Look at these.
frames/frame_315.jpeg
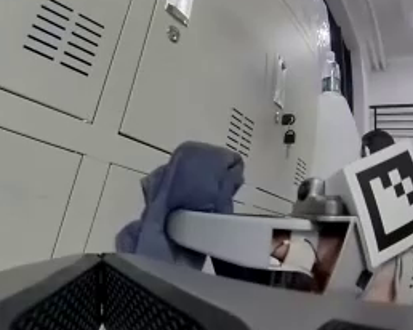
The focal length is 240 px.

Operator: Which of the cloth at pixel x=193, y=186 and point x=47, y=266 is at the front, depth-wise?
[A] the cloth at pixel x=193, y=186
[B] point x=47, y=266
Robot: B
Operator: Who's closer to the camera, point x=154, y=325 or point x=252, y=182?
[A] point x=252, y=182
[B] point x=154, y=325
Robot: B
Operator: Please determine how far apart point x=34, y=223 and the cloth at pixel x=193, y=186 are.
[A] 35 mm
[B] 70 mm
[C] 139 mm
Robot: C
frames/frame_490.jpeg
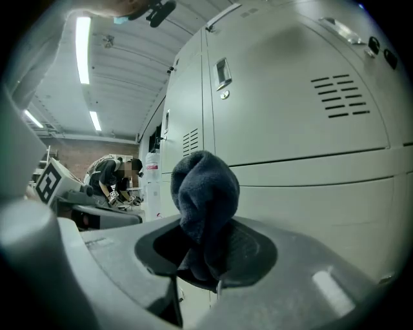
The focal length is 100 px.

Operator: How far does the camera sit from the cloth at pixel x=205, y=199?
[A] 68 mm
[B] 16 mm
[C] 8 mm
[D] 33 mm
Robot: A
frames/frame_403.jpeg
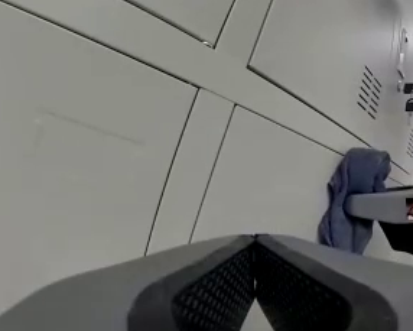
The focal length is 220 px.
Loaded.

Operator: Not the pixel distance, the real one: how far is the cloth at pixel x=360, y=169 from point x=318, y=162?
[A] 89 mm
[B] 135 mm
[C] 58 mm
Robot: C
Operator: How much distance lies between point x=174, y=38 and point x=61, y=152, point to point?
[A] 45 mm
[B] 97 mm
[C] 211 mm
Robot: B
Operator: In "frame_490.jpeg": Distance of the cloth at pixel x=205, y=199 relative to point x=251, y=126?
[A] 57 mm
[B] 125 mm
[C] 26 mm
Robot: B
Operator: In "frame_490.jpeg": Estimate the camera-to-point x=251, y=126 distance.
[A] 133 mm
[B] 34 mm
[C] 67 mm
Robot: A
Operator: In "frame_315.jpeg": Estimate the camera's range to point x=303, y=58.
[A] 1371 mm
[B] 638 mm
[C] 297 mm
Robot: B
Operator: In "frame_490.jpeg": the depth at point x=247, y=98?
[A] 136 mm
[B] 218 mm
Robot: A
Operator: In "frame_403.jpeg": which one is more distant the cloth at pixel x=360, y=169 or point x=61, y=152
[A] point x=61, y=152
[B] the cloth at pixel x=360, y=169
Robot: B
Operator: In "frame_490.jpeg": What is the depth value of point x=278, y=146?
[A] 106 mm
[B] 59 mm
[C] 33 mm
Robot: A
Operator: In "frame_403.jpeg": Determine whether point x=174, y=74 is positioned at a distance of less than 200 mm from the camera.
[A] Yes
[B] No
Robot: A
